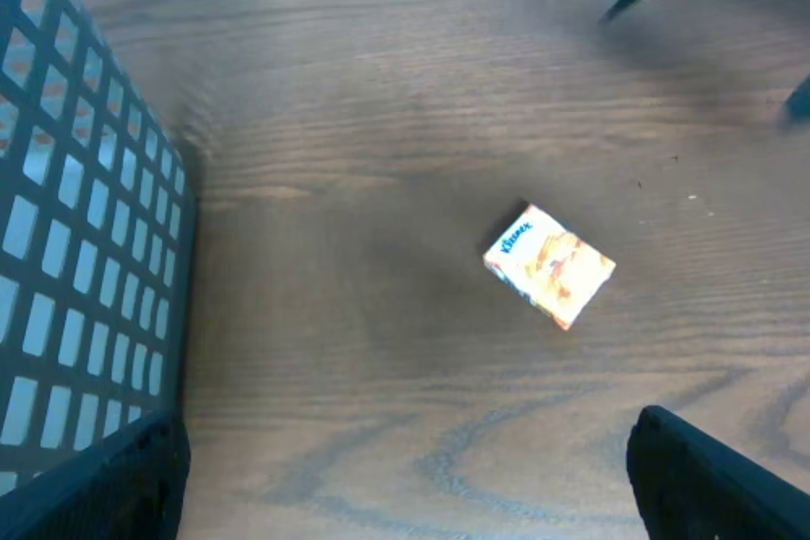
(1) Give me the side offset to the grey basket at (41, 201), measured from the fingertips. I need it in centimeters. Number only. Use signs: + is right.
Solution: -16.6
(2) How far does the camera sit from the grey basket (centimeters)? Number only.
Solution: 23.7
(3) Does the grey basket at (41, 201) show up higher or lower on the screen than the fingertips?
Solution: higher
